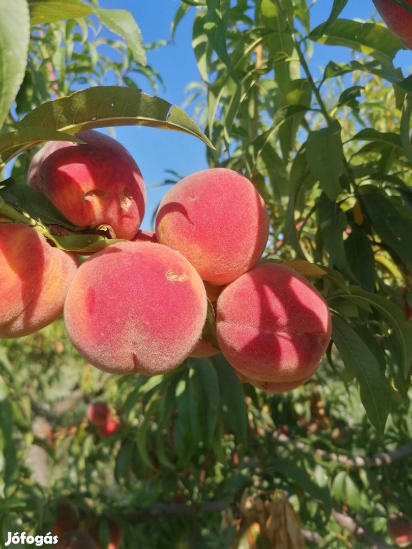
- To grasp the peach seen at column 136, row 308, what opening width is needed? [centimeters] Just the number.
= 7.1
